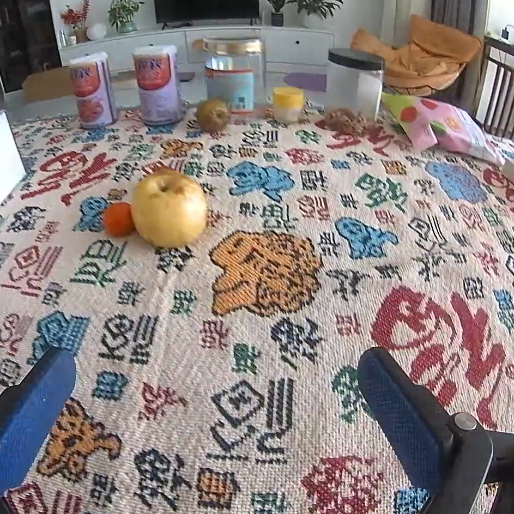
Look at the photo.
(1) how wide the brown kiwi located at 212,114 is?
Options: 4.8 cm | 7.1 cm
Solution: 4.8 cm
(2) How wide do my fingers need to spread to hold the yellow apple located at 170,208?
Options: 4.0 cm | 6.2 cm
Solution: 6.2 cm
(3) Tell me the distance from the viewpoint to the small orange located at 118,219.
Options: 107.5 cm | 206.8 cm | 55.9 cm | 29.0 cm
Solution: 29.0 cm
(4) So how far is the pink bag located at 441,124 from the small orange located at 118,219?
Options: 13.0 cm | 29.6 cm | 19.6 cm | 44.7 cm
Solution: 44.7 cm
